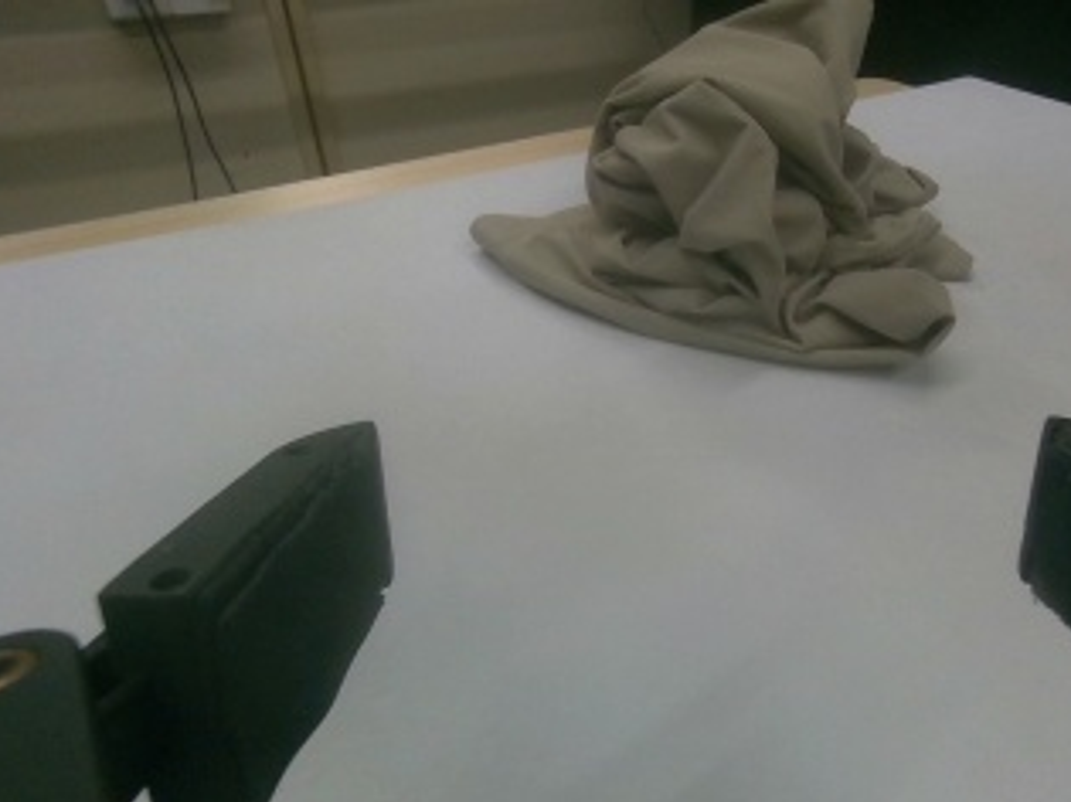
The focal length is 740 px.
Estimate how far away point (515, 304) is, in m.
0.330
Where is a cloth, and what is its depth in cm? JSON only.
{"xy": [742, 195], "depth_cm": 27.0}
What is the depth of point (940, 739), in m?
0.172
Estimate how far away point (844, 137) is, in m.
0.314
